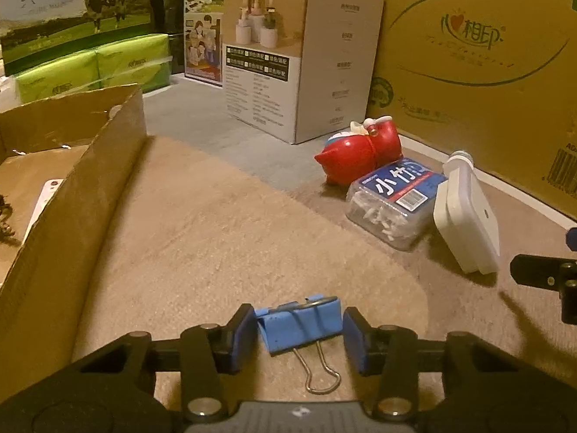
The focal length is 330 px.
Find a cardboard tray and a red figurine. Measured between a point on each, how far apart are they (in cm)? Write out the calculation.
Cardboard tray: at (43, 277), depth ≈ 11.4 cm
Red figurine: at (370, 145), depth ≈ 23.6 cm
Gap across the image ≈ 19.1 cm
Depth gap = 23.6 - 11.4 = 12.2 cm
Distance = √(gap across the image² + depth gap²) = √(19.1² + 12.2²) = 22.7 cm
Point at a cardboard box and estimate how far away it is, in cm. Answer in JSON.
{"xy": [300, 45], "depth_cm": 26.0}
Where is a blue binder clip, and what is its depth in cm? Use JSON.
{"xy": [293, 324], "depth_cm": 14.6}
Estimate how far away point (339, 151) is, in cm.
23.1
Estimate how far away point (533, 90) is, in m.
0.248
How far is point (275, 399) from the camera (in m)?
0.134
